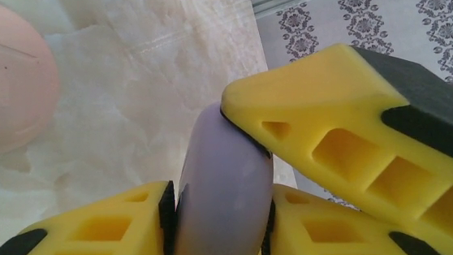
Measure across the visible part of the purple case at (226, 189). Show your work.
Real size ≈ 2.2 cm
Opposite edges: (178, 186), (272, 193)
Size in pixels = sqrt((272 - 178)^2 + (193 - 186)^2) = 94 px
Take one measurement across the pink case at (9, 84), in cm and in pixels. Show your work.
Real size ≈ 4.6 cm
Opposite edges: (9, 10), (9, 150)
Size in pixels = 150 - 10 = 140 px
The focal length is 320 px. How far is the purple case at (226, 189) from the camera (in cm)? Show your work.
Distance = focal length * real size / size in pixels = 320 * 2.2 / 94 = 7.5 cm
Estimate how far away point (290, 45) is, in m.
0.713
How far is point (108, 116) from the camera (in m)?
0.165
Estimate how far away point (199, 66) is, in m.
0.303
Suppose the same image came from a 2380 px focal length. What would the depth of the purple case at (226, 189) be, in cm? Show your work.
Distance = focal length * real size / size in pixels = 2380 * 2.2 / 94 = 55.7 cm
